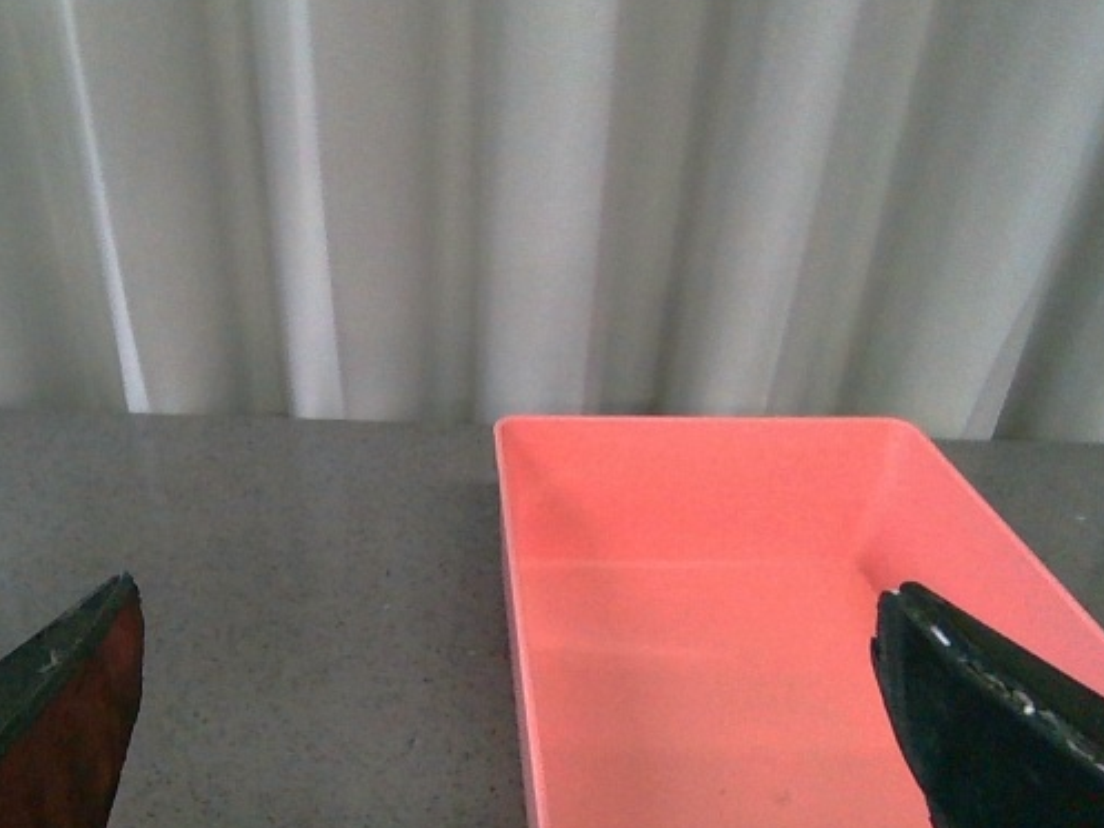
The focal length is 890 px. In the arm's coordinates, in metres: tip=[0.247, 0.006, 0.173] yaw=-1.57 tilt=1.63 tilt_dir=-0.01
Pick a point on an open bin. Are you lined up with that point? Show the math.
Open bin: at (734, 709)
Spot straight below the gripper: below the picture
Offset right in the picture ≈ 0.143 m
Offset up in the picture ≈ 0.249 m
Picture right, in the arm's axes = (cos(yaw), sin(yaw)) = (cos(-1.57), sin(-1.57)) = (0.001, -1.000)
Picture up, in the arm's axes = (-sin(yaw), cos(yaw)) = (1.000, 0.001)
Move = offset right × picture right + offset up × picture up = 0.143 × (0.001, -1.000) + 0.249 × (1.000, 0.001) = (0.249, -0.143) m
Target = tip + move = (0.247, 0.006) + (0.249, -0.143) = (0.496, -0.137) m
Length of the move = √(0.249² + (-0.143)²) = 0.287 m
Lined up (within 0.02 m)? 0.287 ≥ 0.02, so no
